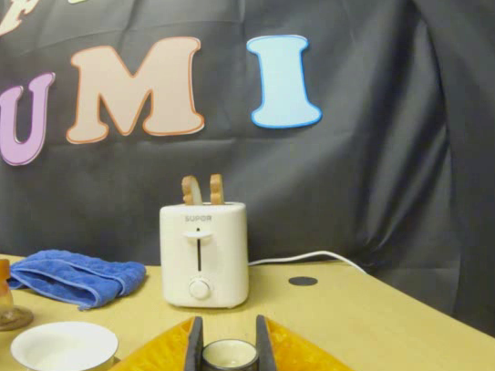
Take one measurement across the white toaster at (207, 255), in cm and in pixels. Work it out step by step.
Physical span: about 13.2 cm
Edge pixels: (160, 257), (247, 254)
Span in pixels = sqrt((247 - 160)^2 + (257 - 254)^2) = 87 px
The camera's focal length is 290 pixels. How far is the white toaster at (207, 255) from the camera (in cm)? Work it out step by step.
Distance from the camera = focal length * physical span / span in pixels = 290 * 13.2 / 87 = 44.0 cm
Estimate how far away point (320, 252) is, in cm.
67.5
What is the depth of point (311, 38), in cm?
67.6
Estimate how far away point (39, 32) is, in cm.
66.3
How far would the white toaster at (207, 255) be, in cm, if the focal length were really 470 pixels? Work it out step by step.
Distance from the camera = focal length * physical span / span in pixels = 470 * 13.2 / 87 = 71.3 cm
